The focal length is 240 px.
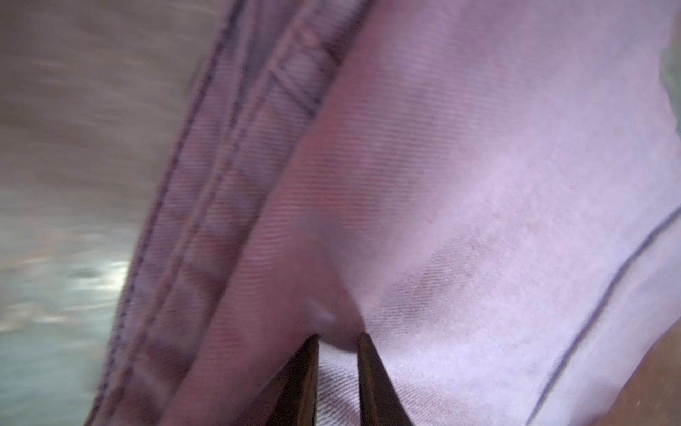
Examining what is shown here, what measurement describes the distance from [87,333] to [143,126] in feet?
0.224

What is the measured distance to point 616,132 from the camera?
9.1cm

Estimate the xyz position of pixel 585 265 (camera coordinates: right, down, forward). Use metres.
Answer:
(0.116, 0.023, 0.112)

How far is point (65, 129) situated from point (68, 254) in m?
0.036

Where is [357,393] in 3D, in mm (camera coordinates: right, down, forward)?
(8, 71, 100)

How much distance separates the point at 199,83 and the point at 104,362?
96 mm

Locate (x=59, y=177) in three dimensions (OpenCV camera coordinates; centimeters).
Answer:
(-8.1, -0.9, 7.0)

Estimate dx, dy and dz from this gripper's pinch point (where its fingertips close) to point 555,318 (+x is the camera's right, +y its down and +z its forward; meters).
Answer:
(0.107, -0.002, 0.022)

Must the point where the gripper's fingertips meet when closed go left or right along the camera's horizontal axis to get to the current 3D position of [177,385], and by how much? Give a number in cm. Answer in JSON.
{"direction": "left", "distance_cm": 5.7}

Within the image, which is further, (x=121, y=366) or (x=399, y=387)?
(x=399, y=387)

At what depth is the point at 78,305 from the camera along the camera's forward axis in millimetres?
78

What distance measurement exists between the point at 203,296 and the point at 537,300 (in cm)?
14.0

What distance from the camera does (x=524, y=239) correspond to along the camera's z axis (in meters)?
0.095

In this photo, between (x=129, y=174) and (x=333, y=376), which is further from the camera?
(x=333, y=376)

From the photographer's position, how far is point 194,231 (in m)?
0.081

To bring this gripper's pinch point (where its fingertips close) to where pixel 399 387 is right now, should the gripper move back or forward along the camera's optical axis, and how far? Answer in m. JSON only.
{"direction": "forward", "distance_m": 0.020}

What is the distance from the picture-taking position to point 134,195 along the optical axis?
77 mm

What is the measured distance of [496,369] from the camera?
0.373ft

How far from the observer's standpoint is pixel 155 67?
0.234 ft

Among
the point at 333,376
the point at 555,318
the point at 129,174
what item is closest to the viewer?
the point at 129,174

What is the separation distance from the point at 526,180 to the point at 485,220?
19mm

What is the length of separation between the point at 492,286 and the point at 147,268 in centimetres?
13.0

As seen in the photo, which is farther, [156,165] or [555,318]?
[555,318]

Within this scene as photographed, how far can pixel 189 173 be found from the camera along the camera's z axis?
0.080m

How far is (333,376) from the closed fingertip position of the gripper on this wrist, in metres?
0.010

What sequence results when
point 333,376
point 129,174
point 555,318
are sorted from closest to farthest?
point 129,174, point 333,376, point 555,318

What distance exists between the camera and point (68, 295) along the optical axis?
7.7cm
